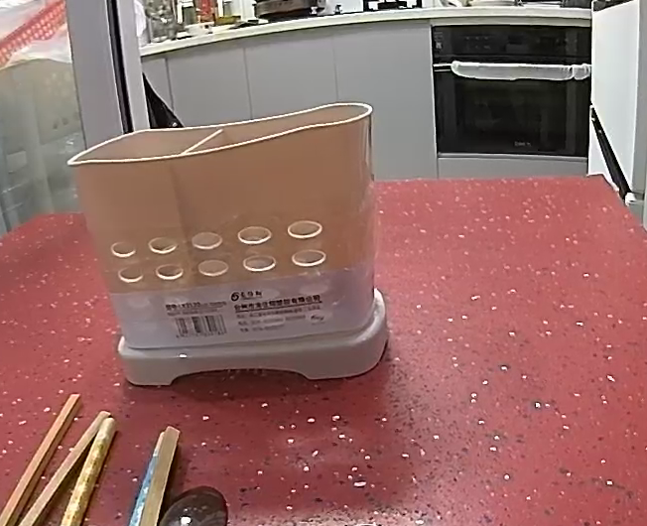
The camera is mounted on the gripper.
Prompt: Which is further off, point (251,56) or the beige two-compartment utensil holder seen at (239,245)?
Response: Point (251,56) is the more distant one.

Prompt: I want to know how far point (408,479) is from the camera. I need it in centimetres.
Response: I'd estimate 23.8 centimetres.

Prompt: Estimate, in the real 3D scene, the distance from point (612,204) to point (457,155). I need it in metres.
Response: ~1.558 metres

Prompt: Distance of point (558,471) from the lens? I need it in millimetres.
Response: Point (558,471) sits about 227 millimetres away.

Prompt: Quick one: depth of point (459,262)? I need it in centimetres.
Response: Around 44.6 centimetres.

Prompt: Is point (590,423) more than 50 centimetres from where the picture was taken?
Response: Nope.

